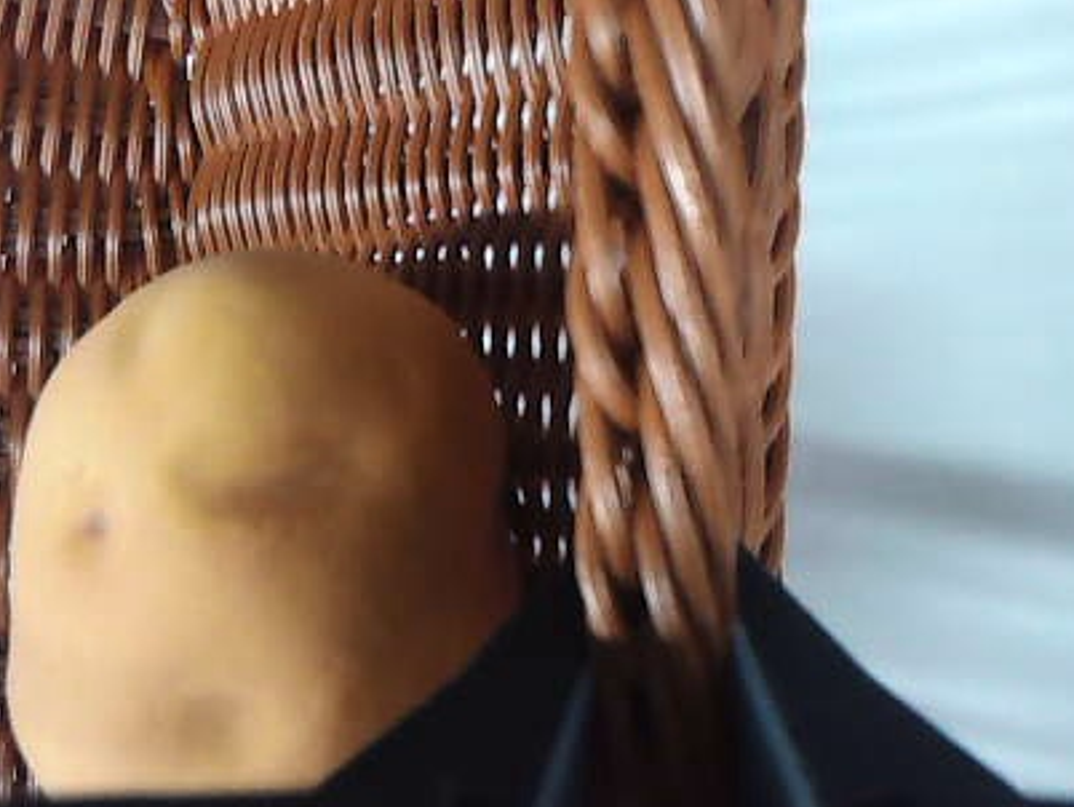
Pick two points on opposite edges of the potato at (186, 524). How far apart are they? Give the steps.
Physical size: about 6.2 cm
Opposite edges: (15, 530), (503, 515)
Apparent size = sqrt((503 - 15)^2 + (530 - 515)^2) = 488 px
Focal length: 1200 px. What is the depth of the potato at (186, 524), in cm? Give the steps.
Distance from the camera = focal length * physical size / apparent size = 1200 * 6.2 / 488 = 15.2 cm
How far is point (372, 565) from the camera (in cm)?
14.6
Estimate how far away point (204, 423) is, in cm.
14.5
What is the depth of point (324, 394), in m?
0.150
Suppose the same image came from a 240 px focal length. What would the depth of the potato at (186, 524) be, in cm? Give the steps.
Distance from the camera = focal length * physical size / apparent size = 240 * 6.2 / 488 = 3.0 cm
